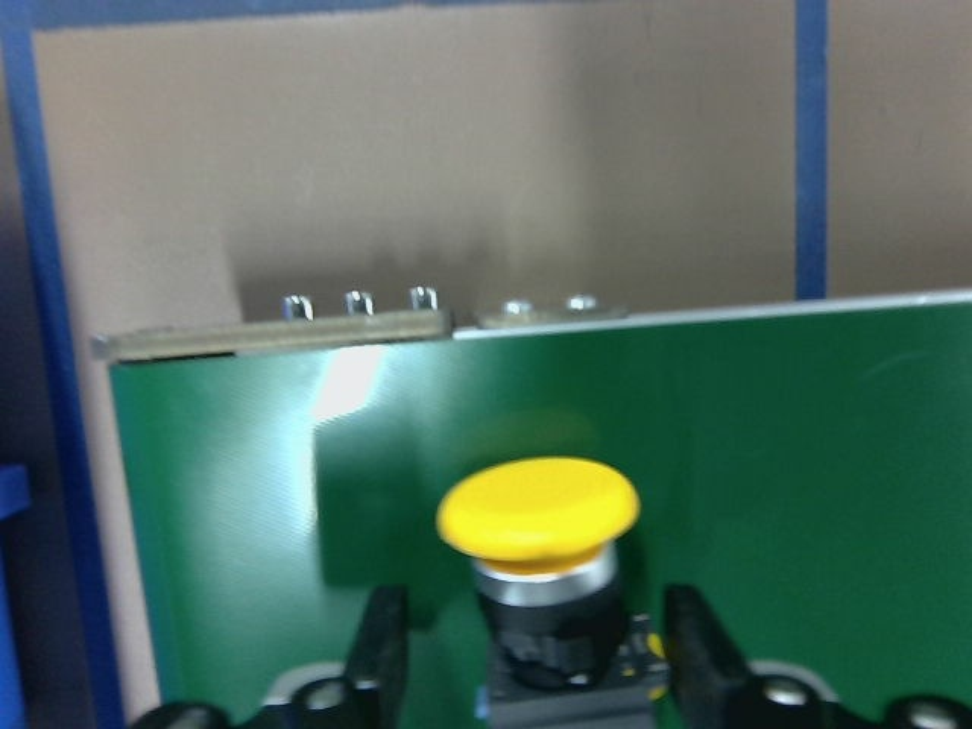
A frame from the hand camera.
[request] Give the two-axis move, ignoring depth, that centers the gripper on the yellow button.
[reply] left: 0.2 inches / up: 1.3 inches
